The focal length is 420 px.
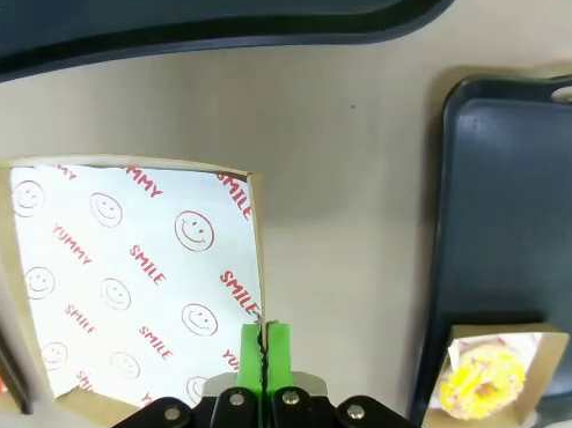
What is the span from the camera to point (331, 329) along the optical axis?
392 millimetres

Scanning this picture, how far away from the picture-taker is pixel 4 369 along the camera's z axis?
42.5 centimetres

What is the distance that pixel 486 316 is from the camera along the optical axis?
1.212 feet

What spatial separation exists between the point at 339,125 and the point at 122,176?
211mm

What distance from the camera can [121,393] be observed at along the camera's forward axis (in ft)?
0.582

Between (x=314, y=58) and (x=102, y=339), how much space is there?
0.778ft

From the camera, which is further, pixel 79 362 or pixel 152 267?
pixel 79 362

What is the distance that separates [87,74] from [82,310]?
22.8cm

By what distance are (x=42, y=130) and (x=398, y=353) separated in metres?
0.404

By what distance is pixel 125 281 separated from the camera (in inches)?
5.94

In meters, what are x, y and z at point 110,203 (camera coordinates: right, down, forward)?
(-0.062, -0.004, 0.139)

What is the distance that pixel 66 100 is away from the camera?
1.036ft

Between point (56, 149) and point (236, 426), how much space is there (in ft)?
1.071

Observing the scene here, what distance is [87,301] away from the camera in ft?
0.517

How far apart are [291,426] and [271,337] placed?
4.3cm

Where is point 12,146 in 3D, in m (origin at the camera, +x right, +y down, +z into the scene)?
(-0.256, -0.068, 0.334)

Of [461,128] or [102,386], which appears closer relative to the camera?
[102,386]

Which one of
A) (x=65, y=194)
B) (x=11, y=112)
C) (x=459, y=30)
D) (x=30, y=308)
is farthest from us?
(x=11, y=112)

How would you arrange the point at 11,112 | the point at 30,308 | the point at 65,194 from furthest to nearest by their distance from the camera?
the point at 11,112 → the point at 30,308 → the point at 65,194

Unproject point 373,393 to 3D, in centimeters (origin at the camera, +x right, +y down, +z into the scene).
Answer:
(9.9, 19.6, 42.6)

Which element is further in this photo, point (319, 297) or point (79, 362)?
point (319, 297)

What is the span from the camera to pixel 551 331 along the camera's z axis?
0.343 meters

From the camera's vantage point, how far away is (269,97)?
1.017 ft
